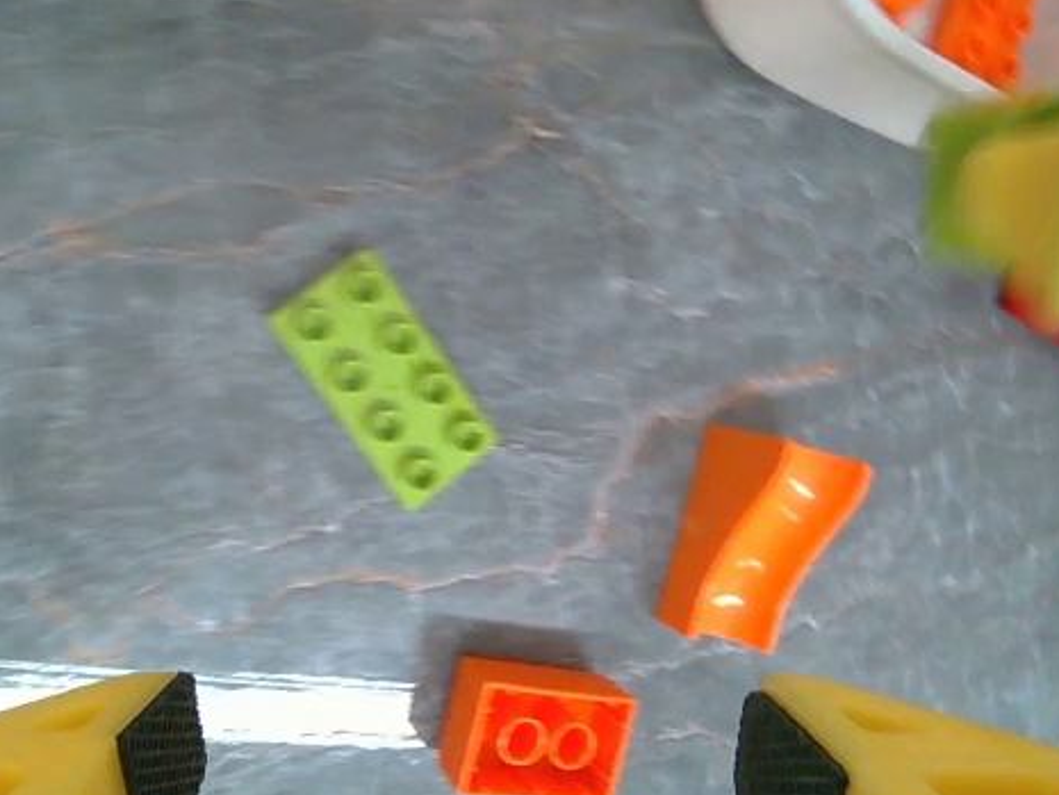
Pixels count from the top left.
Next: overall length of the flat lime lego near 386,381. Use centimeters. No need to be exact.
approx. 6 centimeters
Width of the flat lime lego near 386,381 please. Use centimeters. No need to be exact.
approx. 3 centimeters
what depth is the flat lime lego near 386,381 at
Use centimeters. No need to be exact.
approx. 23 centimeters
From this vantage point, how far off is the small orange lego near 538,727? Use centimeters. No need to be exact.
approx. 24 centimeters
Let me check the distance from the small orange lego near 538,727 to the curved orange lego near 759,534. Use centimeters. No need to be exact.
approx. 8 centimeters
